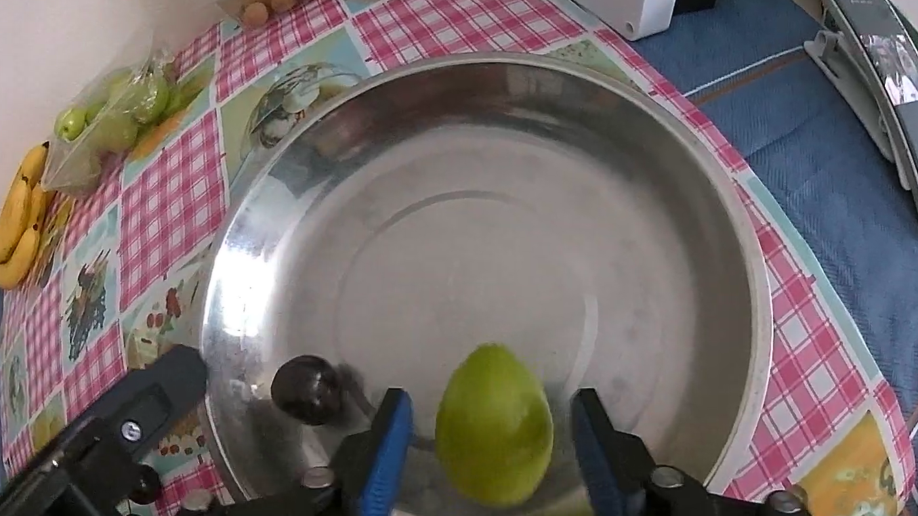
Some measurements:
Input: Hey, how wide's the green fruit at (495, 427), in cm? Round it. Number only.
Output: 4
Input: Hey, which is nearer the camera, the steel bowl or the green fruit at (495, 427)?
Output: green fruit
